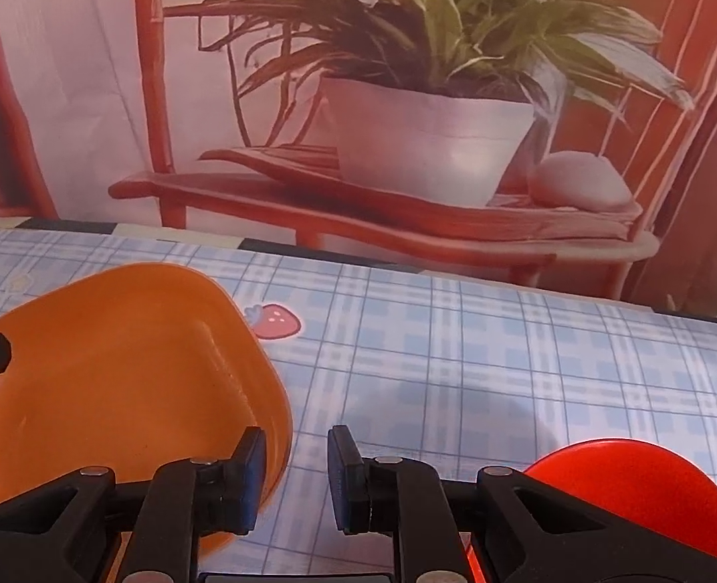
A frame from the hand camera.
Q: Farther one, the red bowl at pixel 647,495 or the spot at pixel 544,384? Write "absent" for anything that's not in the picture.
A: spot at pixel 544,384
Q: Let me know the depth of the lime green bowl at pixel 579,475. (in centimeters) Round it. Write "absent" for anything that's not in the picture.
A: absent
Q: The spot at pixel 370,221 is how far from the camera (centimeters)? Round it.
A: 38
